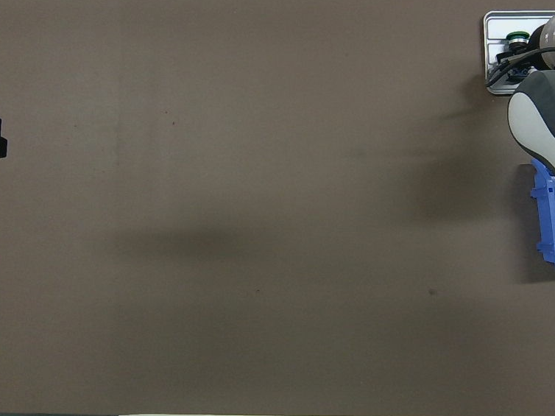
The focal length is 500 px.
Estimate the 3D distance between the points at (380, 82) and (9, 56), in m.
0.643
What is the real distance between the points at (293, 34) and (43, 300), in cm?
60.9
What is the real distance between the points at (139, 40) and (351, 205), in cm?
46.5
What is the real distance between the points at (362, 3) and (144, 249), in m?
0.561
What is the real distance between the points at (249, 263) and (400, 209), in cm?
26.9
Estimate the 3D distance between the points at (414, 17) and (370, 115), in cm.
19.0
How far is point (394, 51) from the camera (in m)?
0.876
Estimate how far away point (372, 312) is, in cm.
83.6
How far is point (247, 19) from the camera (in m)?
0.881
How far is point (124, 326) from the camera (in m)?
0.819
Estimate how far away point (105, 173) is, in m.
0.845
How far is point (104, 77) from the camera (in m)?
0.859
